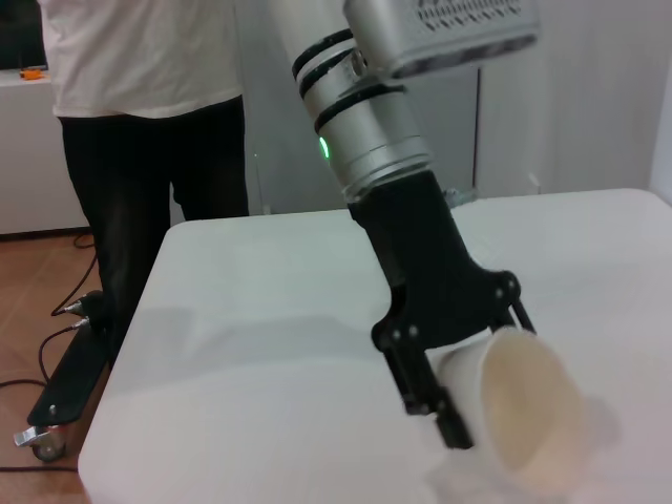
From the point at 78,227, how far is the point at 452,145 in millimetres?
1324

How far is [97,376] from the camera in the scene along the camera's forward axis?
1531 mm

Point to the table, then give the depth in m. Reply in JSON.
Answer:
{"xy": [263, 315], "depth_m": 0.578}

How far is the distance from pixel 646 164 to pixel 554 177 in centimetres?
33.9

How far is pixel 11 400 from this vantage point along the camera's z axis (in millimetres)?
1623

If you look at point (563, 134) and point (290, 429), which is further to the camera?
point (563, 134)

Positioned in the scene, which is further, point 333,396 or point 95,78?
point 95,78

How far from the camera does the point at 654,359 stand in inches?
20.32

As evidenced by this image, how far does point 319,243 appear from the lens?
69.5 centimetres

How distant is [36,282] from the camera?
2.094 metres

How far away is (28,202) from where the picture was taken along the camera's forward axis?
2175 millimetres

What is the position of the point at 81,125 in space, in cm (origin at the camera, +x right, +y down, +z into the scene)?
(-43.7, -21.4, 107.2)

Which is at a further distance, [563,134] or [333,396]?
[563,134]

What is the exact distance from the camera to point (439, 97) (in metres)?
1.648

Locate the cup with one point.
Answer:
[525, 415]

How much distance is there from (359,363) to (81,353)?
50.73 inches

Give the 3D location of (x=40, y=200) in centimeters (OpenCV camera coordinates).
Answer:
(-102.2, -18.1, 216.8)

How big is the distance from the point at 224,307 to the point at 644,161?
58.7 cm

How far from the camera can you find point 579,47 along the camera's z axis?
1.023 metres

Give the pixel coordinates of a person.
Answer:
[147,116]
